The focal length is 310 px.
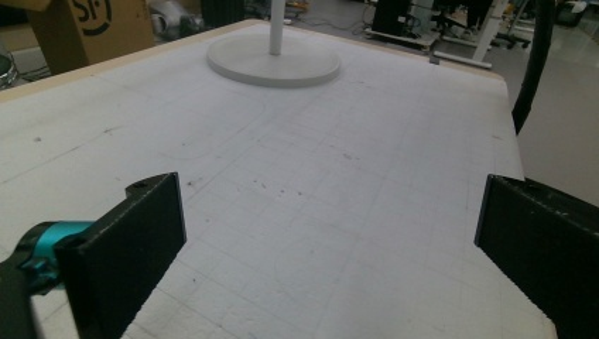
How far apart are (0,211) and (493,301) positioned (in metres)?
0.330

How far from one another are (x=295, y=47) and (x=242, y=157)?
340 mm

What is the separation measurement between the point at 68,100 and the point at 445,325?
41.3 centimetres

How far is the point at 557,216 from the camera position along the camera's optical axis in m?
0.065

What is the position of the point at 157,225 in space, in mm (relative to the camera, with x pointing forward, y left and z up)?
(80, 37, -14)

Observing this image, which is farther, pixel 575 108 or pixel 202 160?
pixel 575 108

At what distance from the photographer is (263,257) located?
0.657 feet

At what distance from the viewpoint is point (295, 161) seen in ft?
0.962

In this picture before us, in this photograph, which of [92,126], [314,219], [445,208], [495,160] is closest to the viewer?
[314,219]

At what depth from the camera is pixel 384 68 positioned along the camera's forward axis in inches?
22.27

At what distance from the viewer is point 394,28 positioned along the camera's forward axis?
2.930 meters

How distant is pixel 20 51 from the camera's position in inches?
81.70

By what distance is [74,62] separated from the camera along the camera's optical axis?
1.565 metres

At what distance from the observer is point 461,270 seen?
209mm

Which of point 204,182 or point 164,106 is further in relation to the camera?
point 164,106

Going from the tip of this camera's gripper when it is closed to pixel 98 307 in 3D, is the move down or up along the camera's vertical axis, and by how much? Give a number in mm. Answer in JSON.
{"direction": "down", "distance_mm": 19}

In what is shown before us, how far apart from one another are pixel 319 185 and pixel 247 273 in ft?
0.347

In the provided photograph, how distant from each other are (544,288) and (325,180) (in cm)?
21.0

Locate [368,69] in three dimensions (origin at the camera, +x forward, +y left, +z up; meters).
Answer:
(0.548, -0.122, 0.179)

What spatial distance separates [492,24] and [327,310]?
3175 millimetres

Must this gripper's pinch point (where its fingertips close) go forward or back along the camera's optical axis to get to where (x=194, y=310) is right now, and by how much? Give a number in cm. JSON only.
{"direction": "forward", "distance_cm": 5.3}

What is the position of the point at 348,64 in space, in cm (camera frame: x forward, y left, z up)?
(56.1, -8.9, 19.3)

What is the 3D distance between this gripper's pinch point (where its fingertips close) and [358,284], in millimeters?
104

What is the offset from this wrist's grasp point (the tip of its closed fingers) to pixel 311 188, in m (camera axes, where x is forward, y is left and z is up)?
(0.150, 0.000, -0.009)

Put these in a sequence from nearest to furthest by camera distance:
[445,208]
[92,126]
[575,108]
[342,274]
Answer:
1. [342,274]
2. [445,208]
3. [92,126]
4. [575,108]

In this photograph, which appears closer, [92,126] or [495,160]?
[92,126]

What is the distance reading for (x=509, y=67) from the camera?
8.587ft
